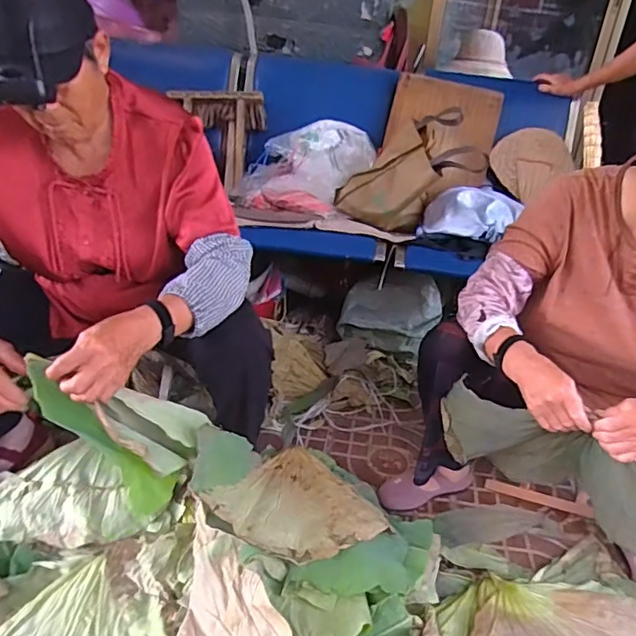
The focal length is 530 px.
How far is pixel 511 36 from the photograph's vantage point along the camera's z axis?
7.156 ft

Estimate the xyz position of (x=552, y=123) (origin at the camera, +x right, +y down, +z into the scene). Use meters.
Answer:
(0.723, -0.600, 1.632)

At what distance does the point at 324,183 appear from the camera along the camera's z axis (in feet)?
5.034

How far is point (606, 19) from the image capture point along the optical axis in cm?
205.1

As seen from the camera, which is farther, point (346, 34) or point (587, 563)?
point (346, 34)

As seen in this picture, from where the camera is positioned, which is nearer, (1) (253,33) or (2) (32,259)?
(2) (32,259)

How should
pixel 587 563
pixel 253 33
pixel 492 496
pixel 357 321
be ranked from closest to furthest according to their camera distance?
pixel 587 563
pixel 492 496
pixel 357 321
pixel 253 33

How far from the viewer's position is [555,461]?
3.158 feet

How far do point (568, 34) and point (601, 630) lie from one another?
7.045 feet

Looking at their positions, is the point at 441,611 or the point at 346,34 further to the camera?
the point at 346,34

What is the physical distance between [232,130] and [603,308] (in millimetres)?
1182

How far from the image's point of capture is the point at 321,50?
177.9 cm

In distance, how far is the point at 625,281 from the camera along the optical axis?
0.896 meters

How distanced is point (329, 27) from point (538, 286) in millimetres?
1220

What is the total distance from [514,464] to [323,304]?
3.433 feet

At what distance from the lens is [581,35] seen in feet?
6.932

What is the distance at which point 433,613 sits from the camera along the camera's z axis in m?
0.777

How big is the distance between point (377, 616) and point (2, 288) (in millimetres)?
795

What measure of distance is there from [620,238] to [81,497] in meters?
1.032

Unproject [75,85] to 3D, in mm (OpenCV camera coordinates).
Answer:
(-330, -317, 772)

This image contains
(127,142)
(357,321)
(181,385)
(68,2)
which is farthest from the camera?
(357,321)

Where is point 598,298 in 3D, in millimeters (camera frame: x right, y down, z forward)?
(488, -35, 903)

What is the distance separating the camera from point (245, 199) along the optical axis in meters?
1.512
